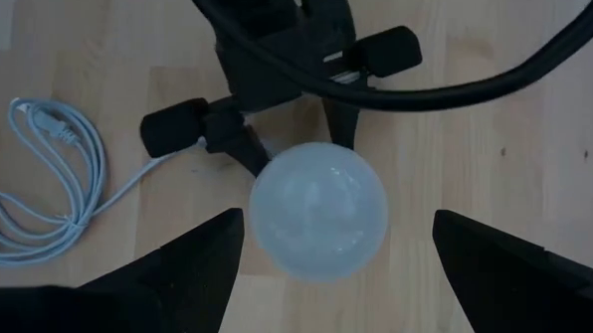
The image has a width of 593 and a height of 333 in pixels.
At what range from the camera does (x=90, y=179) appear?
284 mm

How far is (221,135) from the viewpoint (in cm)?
21.2

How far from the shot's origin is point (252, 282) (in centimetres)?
27.5

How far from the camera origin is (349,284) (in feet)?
0.894

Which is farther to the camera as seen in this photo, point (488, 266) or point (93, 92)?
point (93, 92)

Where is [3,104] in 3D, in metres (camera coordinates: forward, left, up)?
(0.297, 0.265, 0.056)

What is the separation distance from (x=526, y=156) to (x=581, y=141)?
0.158 feet

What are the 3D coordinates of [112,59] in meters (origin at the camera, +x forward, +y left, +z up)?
(0.295, 0.166, 0.097)

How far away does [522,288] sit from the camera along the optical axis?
66 mm

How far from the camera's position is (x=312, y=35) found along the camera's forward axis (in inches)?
6.25

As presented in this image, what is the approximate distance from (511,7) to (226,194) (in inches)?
11.81

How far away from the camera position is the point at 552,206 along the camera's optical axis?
0.271 metres

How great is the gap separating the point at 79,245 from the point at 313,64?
0.260 metres

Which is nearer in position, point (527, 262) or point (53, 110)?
point (527, 262)

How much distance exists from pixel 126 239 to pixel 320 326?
0.182m

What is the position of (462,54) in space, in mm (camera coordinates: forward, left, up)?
(277, -145, 98)

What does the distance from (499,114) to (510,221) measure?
9.3cm

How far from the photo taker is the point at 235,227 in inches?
3.89

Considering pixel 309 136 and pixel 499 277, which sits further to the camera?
pixel 309 136

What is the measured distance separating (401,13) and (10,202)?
0.382m

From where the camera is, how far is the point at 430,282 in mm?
271
